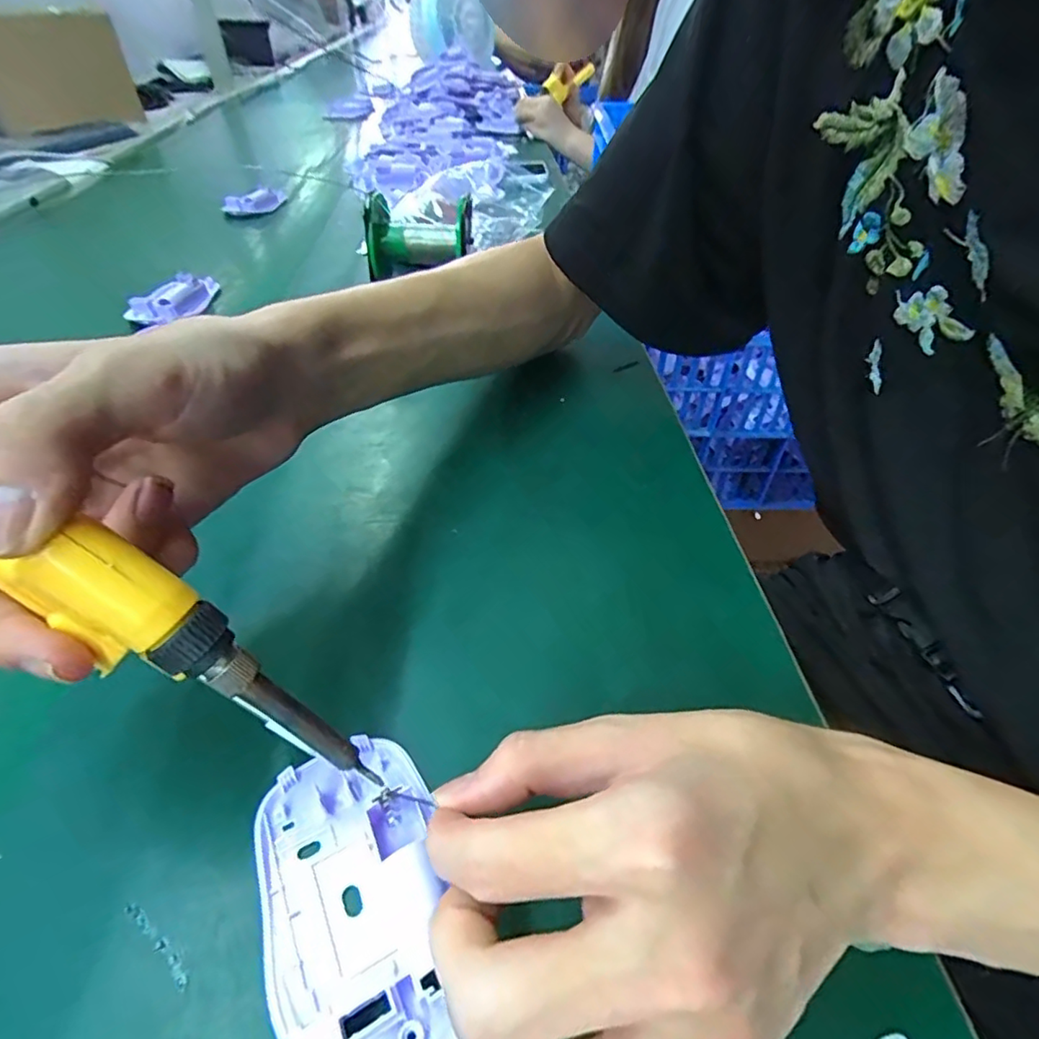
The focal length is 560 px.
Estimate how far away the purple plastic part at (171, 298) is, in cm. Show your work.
Edges: (123, 314), (220, 287)
Actual span ≈ 8.9 cm
Span in pixels = √((220 - 123)² + (314 - 287)²) = 101 px
Distance from the camera = focal length · actual span / span in pixels = 560 · 8.9 / 101 = 49.3 cm
